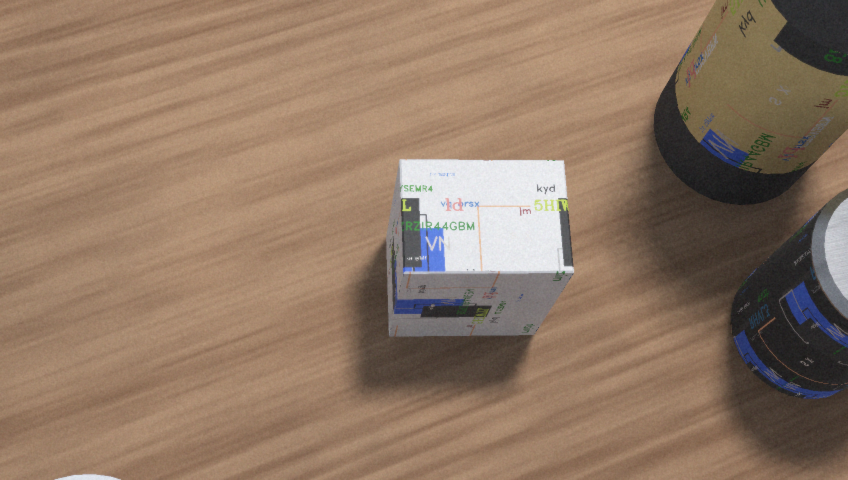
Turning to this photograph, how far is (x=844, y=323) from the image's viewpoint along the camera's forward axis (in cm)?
48.5

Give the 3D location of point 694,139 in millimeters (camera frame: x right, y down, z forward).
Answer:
(138, -51, 582)

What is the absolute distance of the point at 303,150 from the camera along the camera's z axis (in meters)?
0.60

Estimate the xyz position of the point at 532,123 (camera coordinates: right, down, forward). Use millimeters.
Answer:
(59, -63, 620)

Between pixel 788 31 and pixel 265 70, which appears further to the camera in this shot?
pixel 265 70

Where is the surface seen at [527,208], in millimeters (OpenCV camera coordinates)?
(45, -14, 497)

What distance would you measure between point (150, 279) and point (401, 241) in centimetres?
15.0

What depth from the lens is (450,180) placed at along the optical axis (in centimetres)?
49.8

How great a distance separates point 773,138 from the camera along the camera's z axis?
1.779 feet

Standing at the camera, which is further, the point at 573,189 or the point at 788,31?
the point at 573,189

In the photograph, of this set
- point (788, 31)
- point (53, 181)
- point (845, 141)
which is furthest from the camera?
point (845, 141)

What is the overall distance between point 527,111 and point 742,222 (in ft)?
0.42

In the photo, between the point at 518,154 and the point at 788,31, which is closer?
the point at 788,31

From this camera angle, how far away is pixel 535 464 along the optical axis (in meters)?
0.55

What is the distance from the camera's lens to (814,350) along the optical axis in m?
0.52

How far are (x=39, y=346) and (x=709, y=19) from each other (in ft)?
1.17

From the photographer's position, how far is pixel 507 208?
0.50m

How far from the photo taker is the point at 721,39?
524 millimetres

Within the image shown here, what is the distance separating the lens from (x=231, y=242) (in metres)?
0.58

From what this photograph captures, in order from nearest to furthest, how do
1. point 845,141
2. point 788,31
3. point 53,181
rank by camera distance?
point 788,31, point 53,181, point 845,141

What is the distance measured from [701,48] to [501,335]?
0.560 feet

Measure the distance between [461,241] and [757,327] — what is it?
16.3 centimetres

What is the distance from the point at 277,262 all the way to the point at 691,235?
218mm
